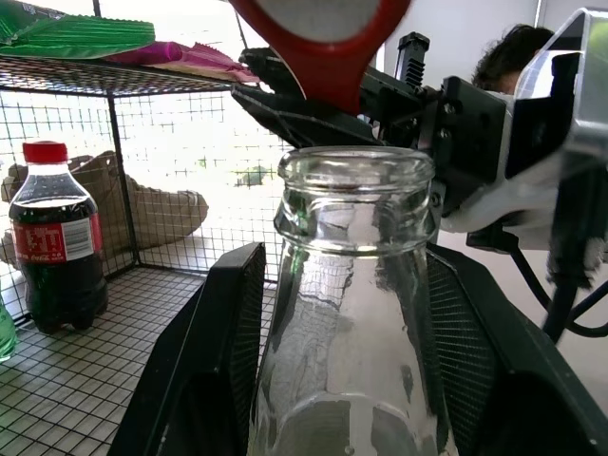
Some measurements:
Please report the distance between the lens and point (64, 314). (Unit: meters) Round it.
approx. 0.30 m
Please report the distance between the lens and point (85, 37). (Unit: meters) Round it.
approx. 0.16 m
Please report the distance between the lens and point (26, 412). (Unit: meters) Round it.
approx. 0.23 m
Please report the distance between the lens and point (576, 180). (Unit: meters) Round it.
approx. 0.12 m
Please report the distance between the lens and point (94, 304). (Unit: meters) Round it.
approx. 0.32 m
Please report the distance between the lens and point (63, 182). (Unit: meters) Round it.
approx. 0.29 m
